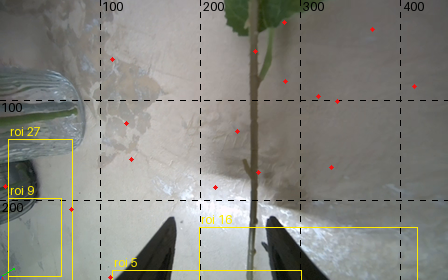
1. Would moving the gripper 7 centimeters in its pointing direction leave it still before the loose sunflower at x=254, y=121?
No
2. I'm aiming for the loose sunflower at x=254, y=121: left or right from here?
Right
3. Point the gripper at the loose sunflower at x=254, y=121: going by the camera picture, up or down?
Up
